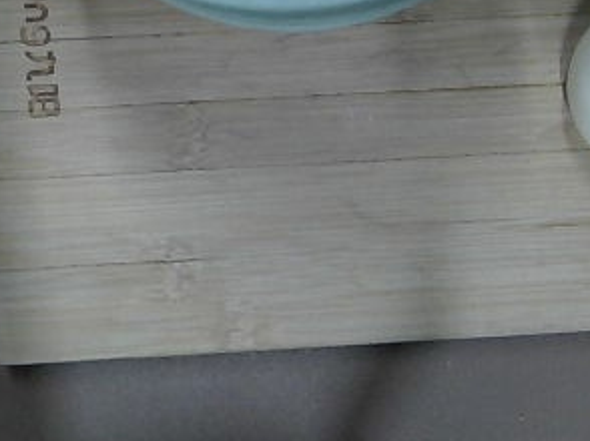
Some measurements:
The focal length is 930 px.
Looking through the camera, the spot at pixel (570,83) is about 299 millimeters away.
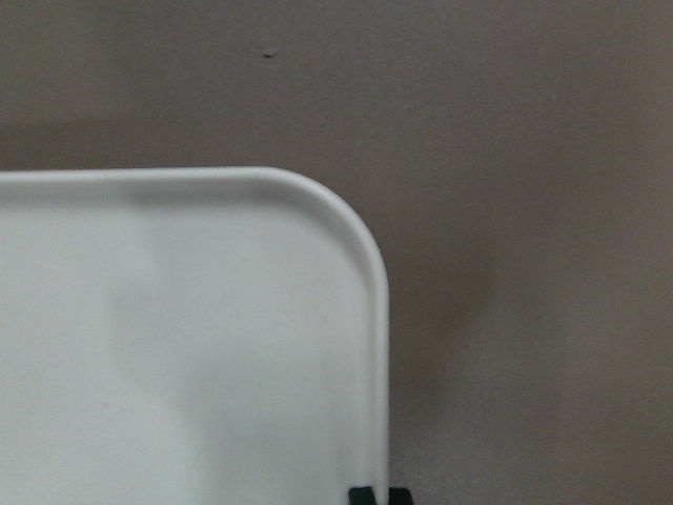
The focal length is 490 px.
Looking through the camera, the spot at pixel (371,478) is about 172 millimeters away.
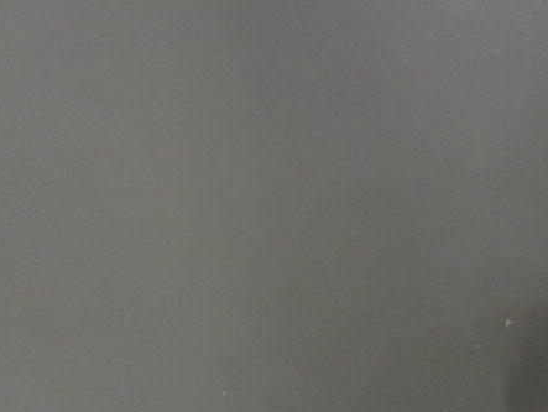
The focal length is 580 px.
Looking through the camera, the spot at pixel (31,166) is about 411 millimeters away.
